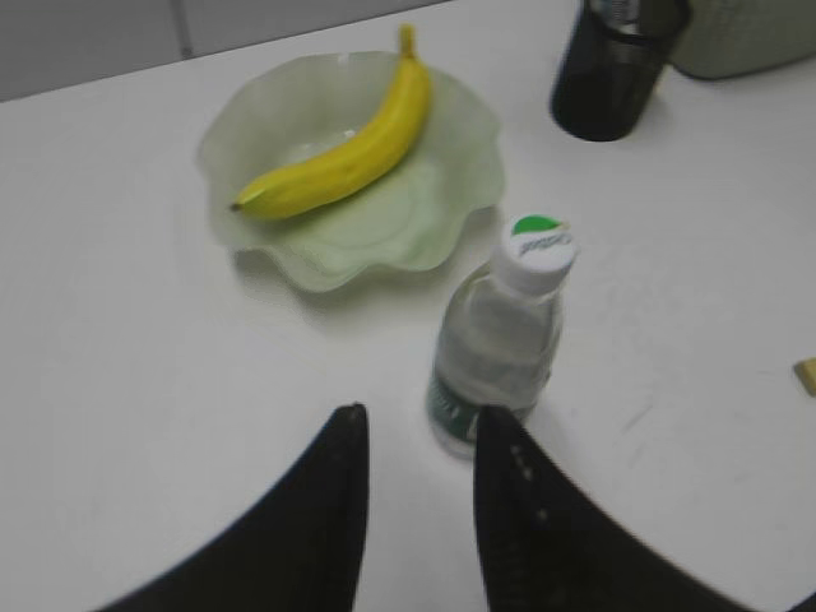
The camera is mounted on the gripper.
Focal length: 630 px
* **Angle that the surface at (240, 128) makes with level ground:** 51 degrees
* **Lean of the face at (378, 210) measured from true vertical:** 87 degrees
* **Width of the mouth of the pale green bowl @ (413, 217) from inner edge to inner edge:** 7.6 inches
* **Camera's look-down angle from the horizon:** 57 degrees
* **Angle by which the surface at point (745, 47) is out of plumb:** 7 degrees
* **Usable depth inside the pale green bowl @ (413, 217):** 2.1 inches
